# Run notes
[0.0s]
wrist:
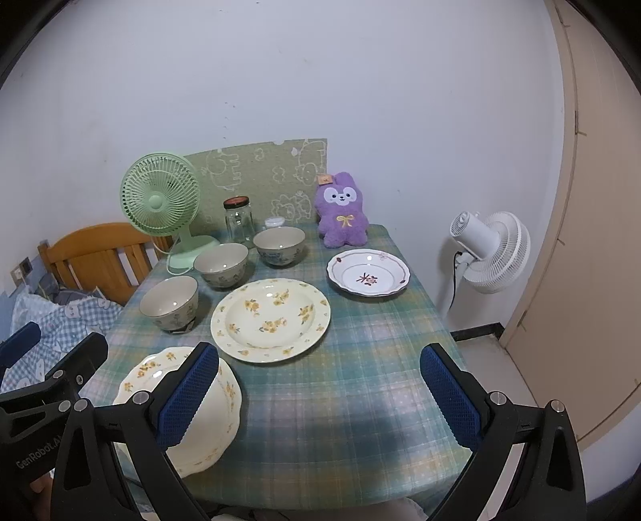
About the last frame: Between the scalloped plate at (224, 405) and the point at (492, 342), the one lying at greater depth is the point at (492, 342).
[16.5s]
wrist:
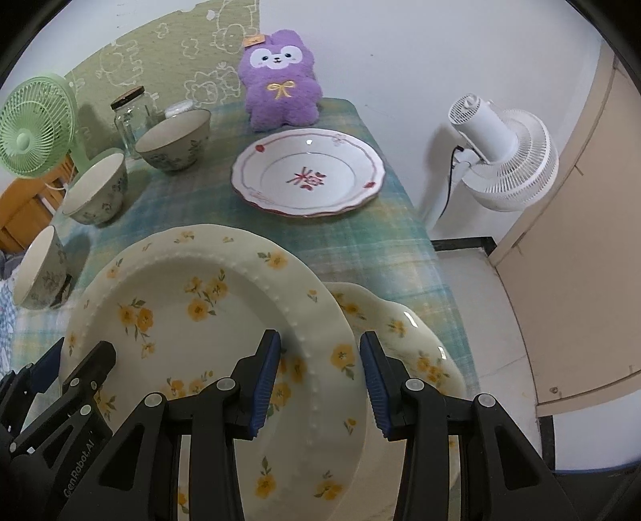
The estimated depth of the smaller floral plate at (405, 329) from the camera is 16.9 centimeters.
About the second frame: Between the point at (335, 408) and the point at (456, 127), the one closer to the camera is the point at (335, 408).
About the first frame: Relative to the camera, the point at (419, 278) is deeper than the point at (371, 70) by 42.9 centimeters.
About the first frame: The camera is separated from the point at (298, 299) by 46.3 centimeters.
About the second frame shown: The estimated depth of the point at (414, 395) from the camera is 6.9 centimeters.
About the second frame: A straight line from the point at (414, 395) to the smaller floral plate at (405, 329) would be 10.4 centimeters long.
